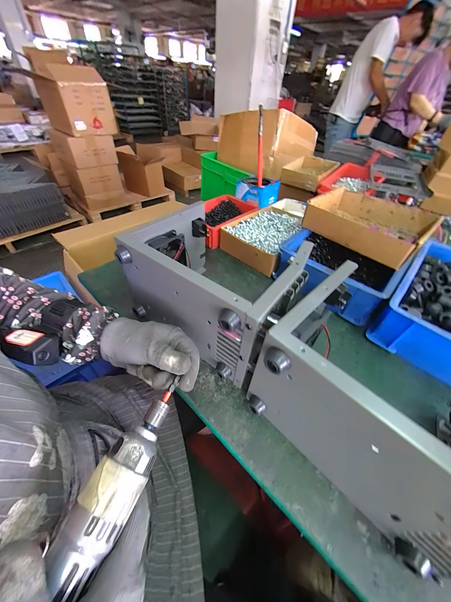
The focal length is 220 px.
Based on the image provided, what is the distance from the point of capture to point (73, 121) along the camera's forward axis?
188.4cm

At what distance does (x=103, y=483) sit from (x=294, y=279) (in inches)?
9.97

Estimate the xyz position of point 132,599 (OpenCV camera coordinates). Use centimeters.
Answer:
(-6.0, 19.2, 14.4)

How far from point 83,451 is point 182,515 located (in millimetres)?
207

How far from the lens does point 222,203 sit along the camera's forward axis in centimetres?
67.7

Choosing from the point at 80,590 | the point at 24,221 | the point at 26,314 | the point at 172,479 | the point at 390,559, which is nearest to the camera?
the point at 80,590

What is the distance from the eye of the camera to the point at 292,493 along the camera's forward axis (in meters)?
0.242

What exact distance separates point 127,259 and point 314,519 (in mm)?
368

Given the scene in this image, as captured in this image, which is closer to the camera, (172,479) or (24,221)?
(172,479)

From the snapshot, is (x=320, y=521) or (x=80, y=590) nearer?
(x=80, y=590)

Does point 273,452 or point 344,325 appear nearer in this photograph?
point 273,452

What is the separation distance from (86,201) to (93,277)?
7.261ft

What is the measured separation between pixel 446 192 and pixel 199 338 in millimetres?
956

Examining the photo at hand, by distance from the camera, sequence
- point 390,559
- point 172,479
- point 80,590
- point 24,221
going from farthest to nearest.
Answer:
point 24,221 → point 172,479 → point 390,559 → point 80,590

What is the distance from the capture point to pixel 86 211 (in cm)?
232.2

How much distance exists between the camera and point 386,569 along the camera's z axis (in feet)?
0.679

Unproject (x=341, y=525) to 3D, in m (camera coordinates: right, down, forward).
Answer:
(0.119, 0.228, 0.228)

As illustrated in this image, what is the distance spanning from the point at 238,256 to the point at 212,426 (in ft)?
1.220

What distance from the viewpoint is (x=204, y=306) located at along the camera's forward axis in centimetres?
25.9

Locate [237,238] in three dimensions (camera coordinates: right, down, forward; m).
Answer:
(0.027, -0.141, 0.506)

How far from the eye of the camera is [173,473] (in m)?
0.392

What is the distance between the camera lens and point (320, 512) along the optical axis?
0.233 meters

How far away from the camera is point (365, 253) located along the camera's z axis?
1.417ft
